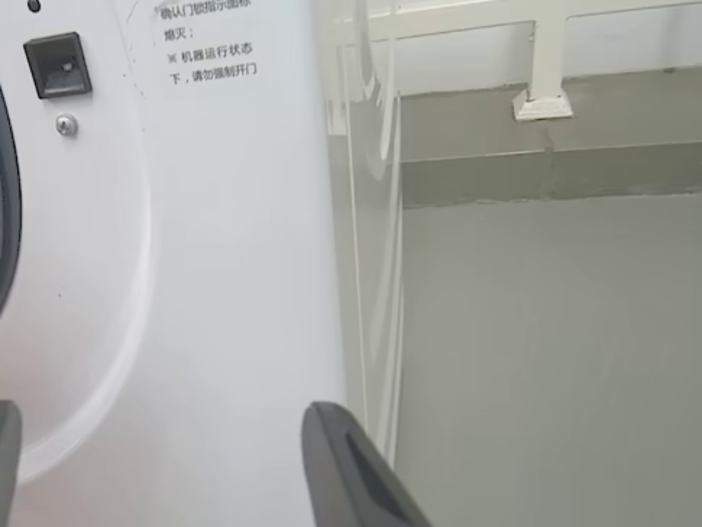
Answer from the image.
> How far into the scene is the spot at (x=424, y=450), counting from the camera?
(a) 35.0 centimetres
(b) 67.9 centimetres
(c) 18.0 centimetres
(b) 67.9 centimetres
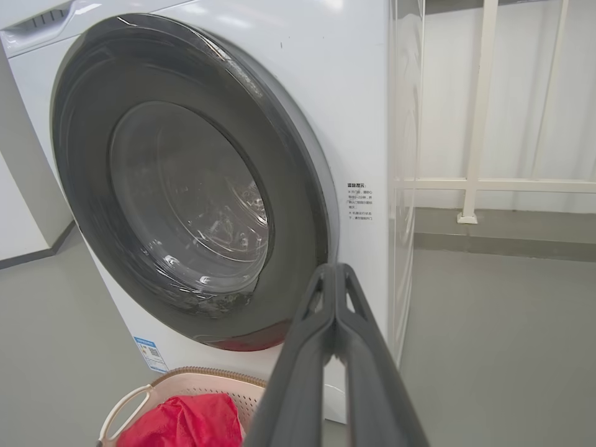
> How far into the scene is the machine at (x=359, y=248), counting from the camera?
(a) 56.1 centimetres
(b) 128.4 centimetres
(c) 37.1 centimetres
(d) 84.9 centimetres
(c) 37.1 centimetres
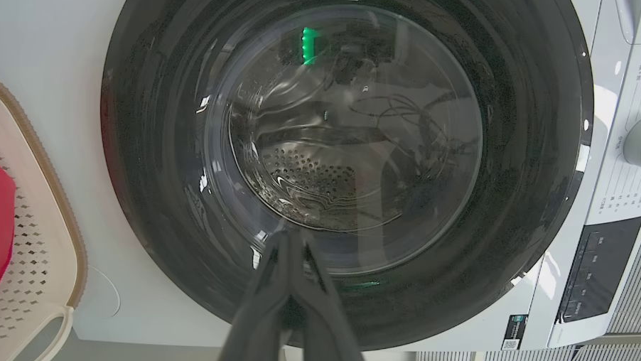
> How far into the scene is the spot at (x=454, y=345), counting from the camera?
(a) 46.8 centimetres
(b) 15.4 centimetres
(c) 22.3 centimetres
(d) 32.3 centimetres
(a) 46.8 centimetres
